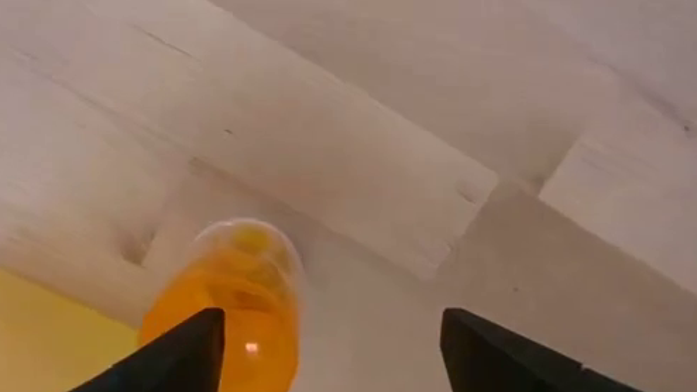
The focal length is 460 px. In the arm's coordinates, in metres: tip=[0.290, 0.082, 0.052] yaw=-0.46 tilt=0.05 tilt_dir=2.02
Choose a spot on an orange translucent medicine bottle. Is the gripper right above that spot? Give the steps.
Orange translucent medicine bottle: pixel (233, 313)
Where the gripper would land: (335, 244)
Offset right in the picture ≈ -0.024 m
Offset up in the picture ≈ 0.008 m (measured in the arm's xy plane; from this camera angle, the point appears below the landing spot)
Picture right, in the arm's axes = (cos(yaw), sin(yaw)) = (cos(-0.46), sin(-0.46)) = (0.896, -0.444)
Picture up, in the arm's axes = (-sin(yaw), cos(yaw)) = (0.444, 0.896)
Move = offset right × picture right + offset up × picture up = -0.024 × (0.896, -0.444) + 0.008 × (0.444, 0.896) = (-0.018, 0.018) m
Target = tip + move = (0.290, 0.082) + (-0.018, 0.018) = (0.272, 0.100) m
Distance to move = √((-0.018)² + 0.018²) = 0.025 m
Lined up (within 0.02 m)? 0.025 ≥ 0.02, so no
